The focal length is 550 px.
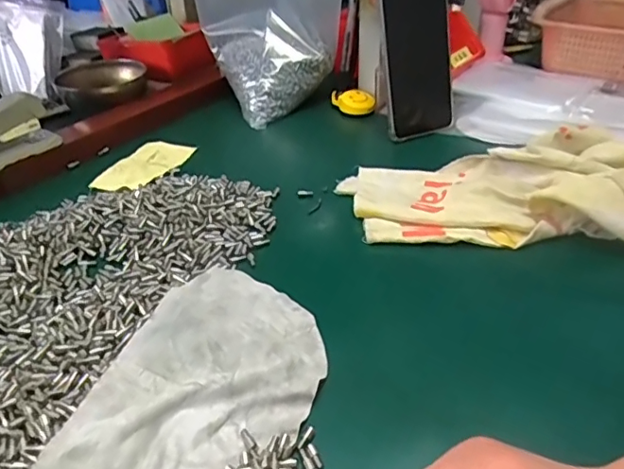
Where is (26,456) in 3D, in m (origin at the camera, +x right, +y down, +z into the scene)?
(-0.147, 0.114, 0.285)

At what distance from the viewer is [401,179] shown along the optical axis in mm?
511

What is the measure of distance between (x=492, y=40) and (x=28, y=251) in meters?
0.68

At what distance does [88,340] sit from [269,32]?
442 mm

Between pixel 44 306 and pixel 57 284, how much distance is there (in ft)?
0.10

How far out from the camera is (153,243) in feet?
1.46

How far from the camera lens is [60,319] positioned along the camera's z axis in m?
0.38

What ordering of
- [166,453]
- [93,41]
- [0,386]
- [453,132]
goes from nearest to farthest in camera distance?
[166,453] → [0,386] → [453,132] → [93,41]

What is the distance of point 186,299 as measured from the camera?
0.38 metres

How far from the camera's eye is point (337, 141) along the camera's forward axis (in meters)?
0.68

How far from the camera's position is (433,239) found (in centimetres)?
43.3

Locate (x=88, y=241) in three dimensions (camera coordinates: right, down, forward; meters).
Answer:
(-0.183, 0.006, 0.453)

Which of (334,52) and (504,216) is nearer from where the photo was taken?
(504,216)

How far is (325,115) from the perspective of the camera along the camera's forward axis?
67.9 centimetres

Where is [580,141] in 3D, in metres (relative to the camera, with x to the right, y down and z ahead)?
(0.245, -0.085, 0.507)

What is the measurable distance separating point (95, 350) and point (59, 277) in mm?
101

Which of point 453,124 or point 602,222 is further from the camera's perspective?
point 453,124

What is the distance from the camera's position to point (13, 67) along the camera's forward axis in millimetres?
692

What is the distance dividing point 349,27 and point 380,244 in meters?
0.33

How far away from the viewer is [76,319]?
373 millimetres

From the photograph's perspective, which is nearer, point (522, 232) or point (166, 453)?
point (166, 453)

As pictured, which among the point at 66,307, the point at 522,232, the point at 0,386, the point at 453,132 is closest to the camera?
the point at 0,386

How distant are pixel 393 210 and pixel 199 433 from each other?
0.24 metres
